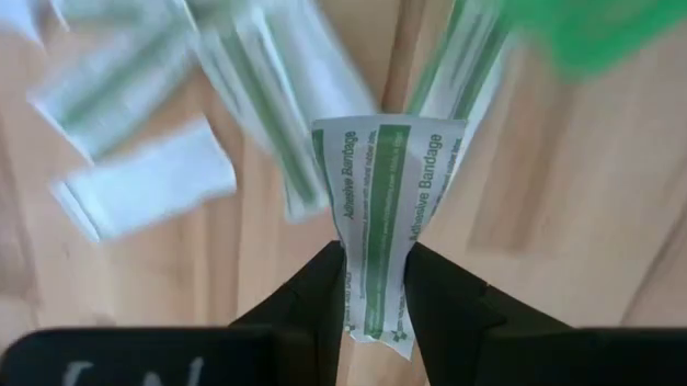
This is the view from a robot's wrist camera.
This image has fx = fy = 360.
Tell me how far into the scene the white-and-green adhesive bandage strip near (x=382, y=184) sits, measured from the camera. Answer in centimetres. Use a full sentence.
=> The white-and-green adhesive bandage strip near (x=382, y=184) has a depth from the camera of 9.2 centimeters.
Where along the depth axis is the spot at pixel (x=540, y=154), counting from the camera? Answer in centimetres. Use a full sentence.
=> Seen from the camera, the spot at pixel (x=540, y=154) lies at a depth of 15.5 centimeters.
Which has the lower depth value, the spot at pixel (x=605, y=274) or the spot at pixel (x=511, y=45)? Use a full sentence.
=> Of the spot at pixel (x=511, y=45) and the spot at pixel (x=605, y=274), the one nearer the lens is the spot at pixel (x=511, y=45).
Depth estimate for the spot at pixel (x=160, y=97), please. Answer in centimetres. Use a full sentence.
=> The spot at pixel (x=160, y=97) appears at a camera distance of 15.3 centimeters.
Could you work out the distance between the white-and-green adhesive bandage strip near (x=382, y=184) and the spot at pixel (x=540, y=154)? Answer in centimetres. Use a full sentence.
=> distance from the white-and-green adhesive bandage strip near (x=382, y=184) to the spot at pixel (x=540, y=154) is roughly 10.1 centimeters
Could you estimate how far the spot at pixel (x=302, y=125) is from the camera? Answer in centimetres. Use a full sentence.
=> Looking through the camera, the spot at pixel (x=302, y=125) is about 15.1 centimeters away.
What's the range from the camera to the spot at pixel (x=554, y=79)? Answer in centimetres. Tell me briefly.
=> The spot at pixel (x=554, y=79) sits 14.4 centimeters from the camera.
